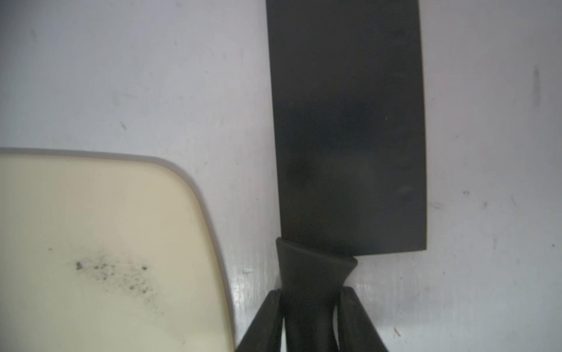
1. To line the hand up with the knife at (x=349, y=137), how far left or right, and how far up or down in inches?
Right: 0.9 in and up: 2.5 in
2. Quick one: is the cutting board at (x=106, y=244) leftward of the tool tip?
Yes
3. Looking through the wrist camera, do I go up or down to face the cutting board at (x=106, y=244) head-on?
Up
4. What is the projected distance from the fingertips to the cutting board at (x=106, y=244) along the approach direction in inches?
Approximately 0.3 in
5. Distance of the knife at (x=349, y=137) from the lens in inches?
Approximately 3.3 in
